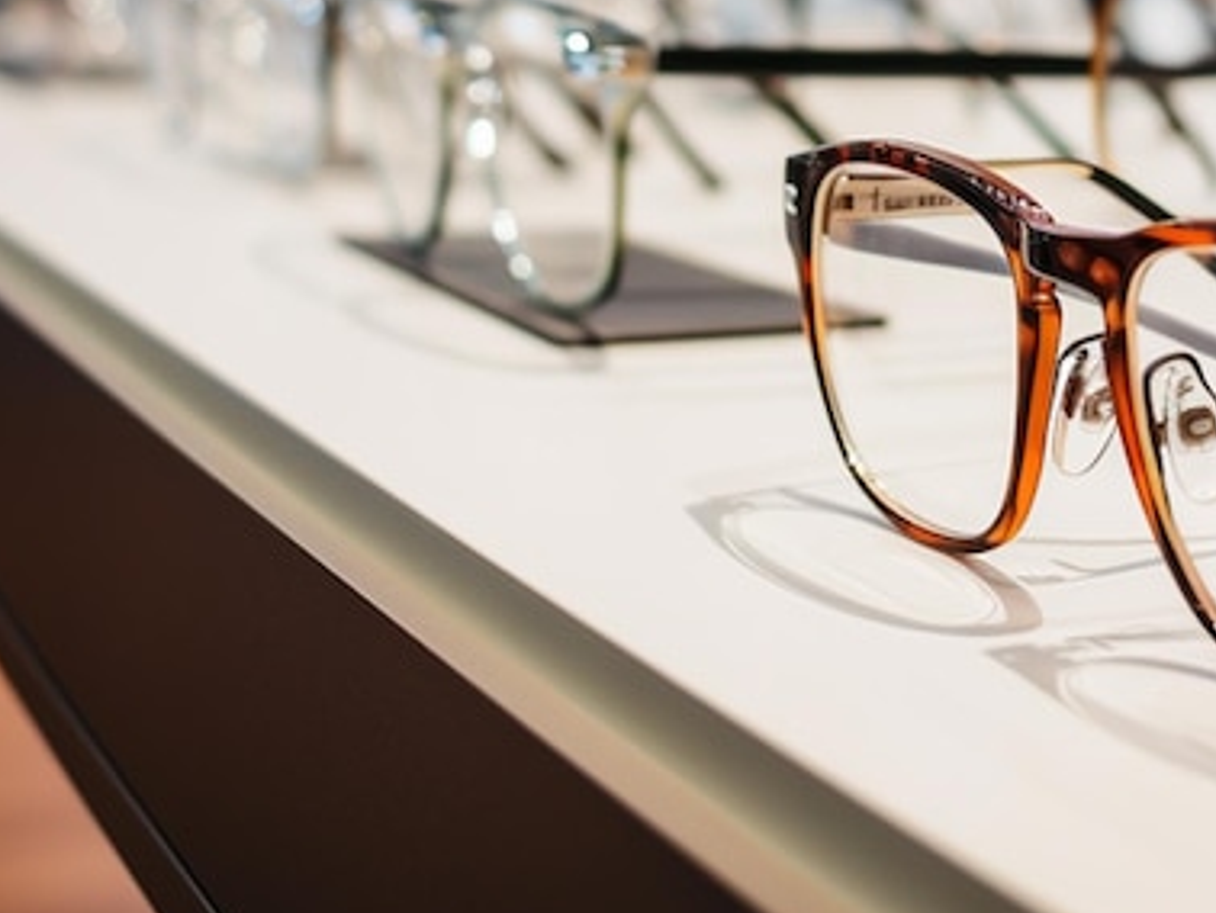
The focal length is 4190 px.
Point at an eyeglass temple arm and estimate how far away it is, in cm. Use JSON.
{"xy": [1185, 335], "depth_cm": 45.1}
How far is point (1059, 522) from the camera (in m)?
0.471
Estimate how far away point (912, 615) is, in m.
0.446
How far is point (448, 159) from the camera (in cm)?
62.0
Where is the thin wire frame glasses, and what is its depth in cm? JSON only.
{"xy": [506, 130], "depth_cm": 62.4}
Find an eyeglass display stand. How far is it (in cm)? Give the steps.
Pixel: (612, 319)
Edge pixels: (349, 242), (796, 319)
Apparent size = √((796 - 349)² + (319 - 242)²) = 454 px
Real size ≈ 6.4 cm
Depth = focal length × real size / apparent size = 4190 × 6.4 / 454 = 59.1 cm
